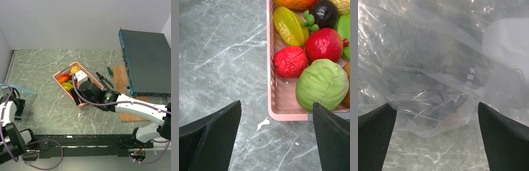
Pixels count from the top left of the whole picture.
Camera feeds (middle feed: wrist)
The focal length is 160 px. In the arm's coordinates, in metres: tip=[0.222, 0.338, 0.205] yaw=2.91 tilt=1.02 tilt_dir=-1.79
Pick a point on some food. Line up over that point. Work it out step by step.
Food: pixel (322, 82)
Going straight down, the gripper lands at: (282, 107)
Offset right in the picture ≈ 0.065 m
Offset up in the picture ≈ 0.036 m
Picture right, in the arm's axes = (cos(yaw), sin(yaw)) = (cos(2.91), sin(2.91)) = (-0.973, 0.230)
Picture up, in the arm's axes = (-sin(yaw), cos(yaw)) = (-0.230, -0.973)
Move = offset right * picture right + offset up * picture up = 0.065 * (-0.973, 0.230) + 0.036 * (-0.230, -0.973) = (-0.072, -0.020) m
Goal = tip + move = (0.222, 0.338) + (-0.072, -0.020) = (0.150, 0.318) m
Distance to move = sqrt((-0.072)^2 + (-0.020)^2) = 0.075 m
Lined up already (within 0.02 m)? 0.075 >= 0.02, so no
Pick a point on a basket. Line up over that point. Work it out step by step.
Basket: pixel (290, 116)
Going straight down, the gripper lands at: (282, 107)
Offset right in the picture ≈ 0.016 m
Offset up in the picture ≈ -0.017 m
Picture right, in the arm's axes = (cos(yaw), sin(yaw)) = (cos(2.91), sin(2.91)) = (-0.973, 0.230)
Picture up, in the arm's axes = (-sin(yaw), cos(yaw)) = (-0.230, -0.973)
Move = offset right * picture right + offset up * picture up = 0.016 * (-0.973, 0.230) + (-0.017) * (-0.230, -0.973) = (-0.012, 0.020) m
Goal = tip + move = (0.222, 0.338) + (-0.012, 0.020) = (0.210, 0.358) m
Distance to move = sqrt((-0.012)^2 + 0.020^2) = 0.023 m
Lined up already (within 0.02 m)? 0.023 >= 0.02, so no
